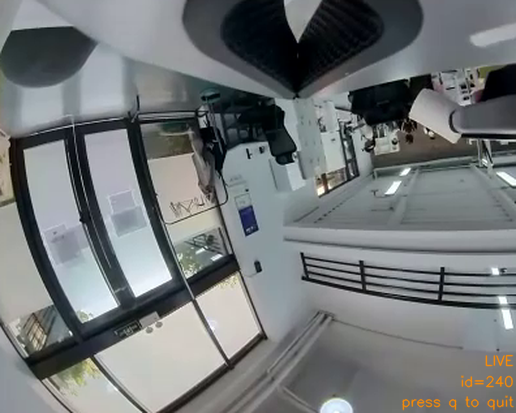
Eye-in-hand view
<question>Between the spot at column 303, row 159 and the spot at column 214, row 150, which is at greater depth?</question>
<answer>the spot at column 303, row 159</answer>
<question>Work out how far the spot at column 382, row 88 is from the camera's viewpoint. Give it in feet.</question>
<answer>approximately 3.9 feet</answer>
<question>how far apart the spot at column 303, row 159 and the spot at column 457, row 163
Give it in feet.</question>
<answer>approximately 15.4 feet</answer>
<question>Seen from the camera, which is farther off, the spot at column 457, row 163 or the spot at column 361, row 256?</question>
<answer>the spot at column 457, row 163</answer>
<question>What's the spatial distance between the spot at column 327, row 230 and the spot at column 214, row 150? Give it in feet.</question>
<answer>approximately 6.6 feet</answer>
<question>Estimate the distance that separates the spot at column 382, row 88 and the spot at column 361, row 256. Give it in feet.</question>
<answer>approximately 7.2 feet</answer>
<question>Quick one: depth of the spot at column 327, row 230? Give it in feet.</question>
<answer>approximately 9.5 feet</answer>
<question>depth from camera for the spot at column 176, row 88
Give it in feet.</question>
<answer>approximately 6.4 feet</answer>
